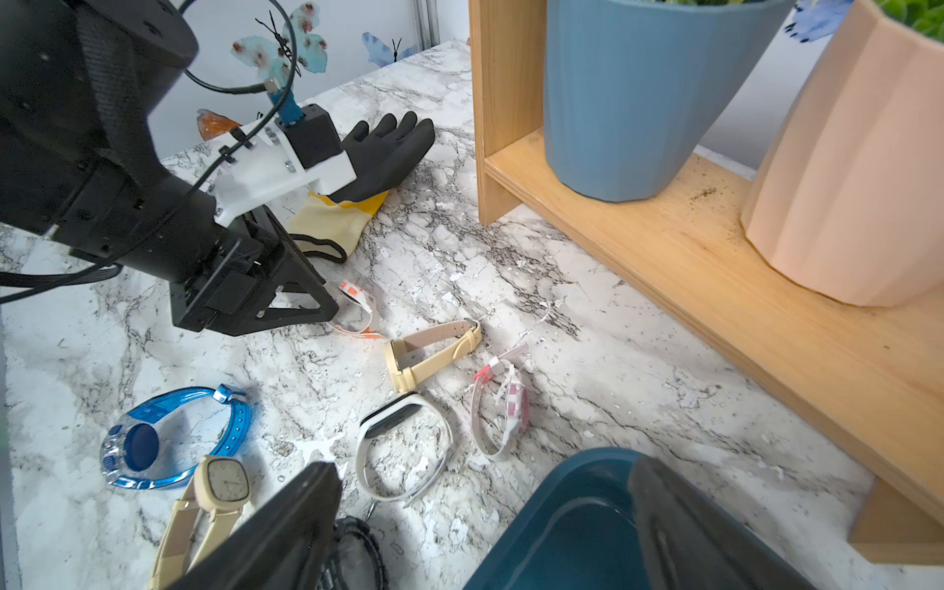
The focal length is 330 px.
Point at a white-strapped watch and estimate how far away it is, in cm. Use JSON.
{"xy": [408, 404], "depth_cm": 23.9}
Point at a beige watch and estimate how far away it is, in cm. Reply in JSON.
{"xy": [218, 488], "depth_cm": 20.3}
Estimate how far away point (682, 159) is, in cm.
22.8
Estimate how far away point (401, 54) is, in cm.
64.6
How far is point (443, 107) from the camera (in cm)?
49.4
